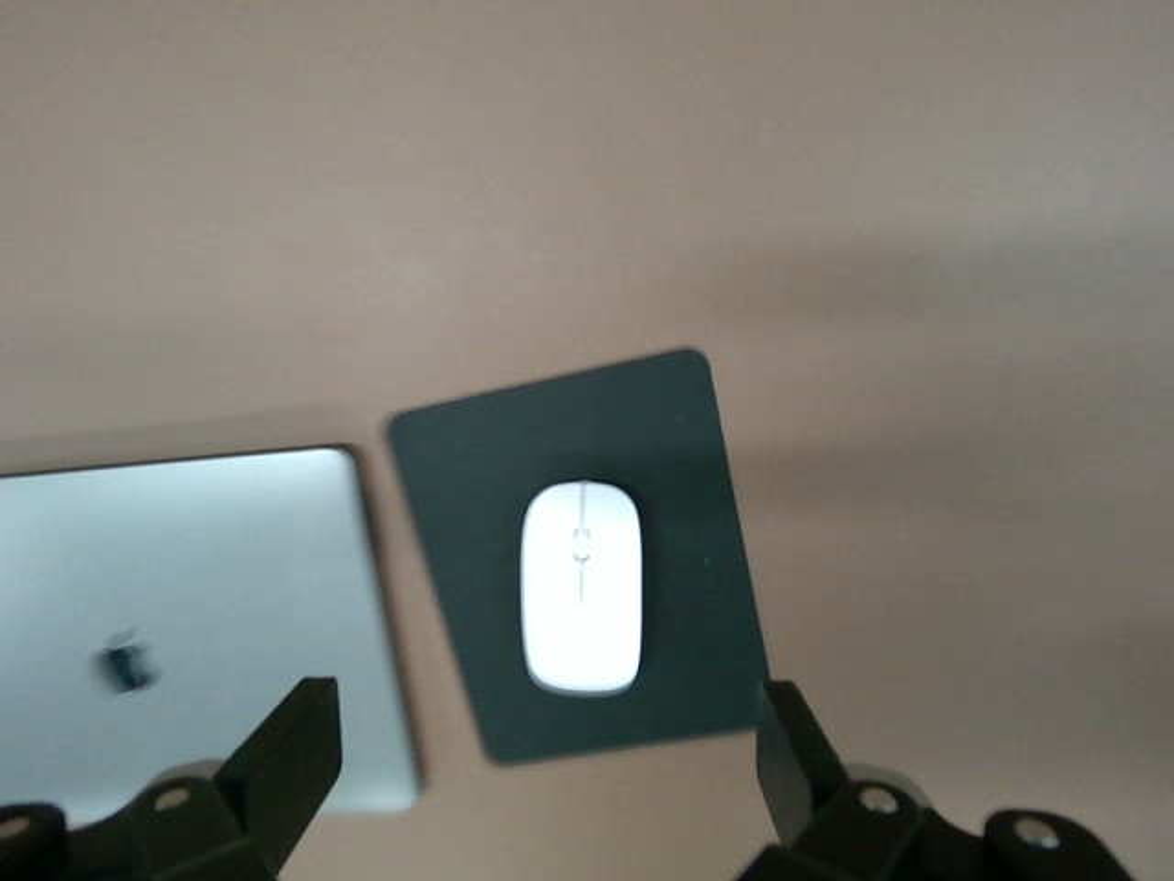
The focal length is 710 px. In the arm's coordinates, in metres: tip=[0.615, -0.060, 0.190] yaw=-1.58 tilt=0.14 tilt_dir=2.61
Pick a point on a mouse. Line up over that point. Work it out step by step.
Mouse: pixel (582, 612)
Spot straight below the gripper: (597, 501)
Error right in the image: about -0.008 m
Error up in the image: about -0.055 m
Image right, in the arm's axes = (cos(yaw), sin(yaw)) = (cos(-1.58), sin(-1.58)) = (-0.009, -1.000)
Image up, in the arm's axes = (-sin(yaw), cos(yaw)) = (1.000, -0.009)
Move = error right * image right + error up * image up = -0.008 * (-0.009, -1.000) + (-0.055) * (1.000, -0.009) = (-0.055, 0.008) m
New position = tip + move = (0.615, -0.060) + (-0.055, 0.008) = (0.560, -0.052) m
Distance to move = sqrt((-0.055)^2 + 0.008^2) = 0.056 m
Lined up before moving (within 0.02 m)? 0.056 >= 0.02, so no
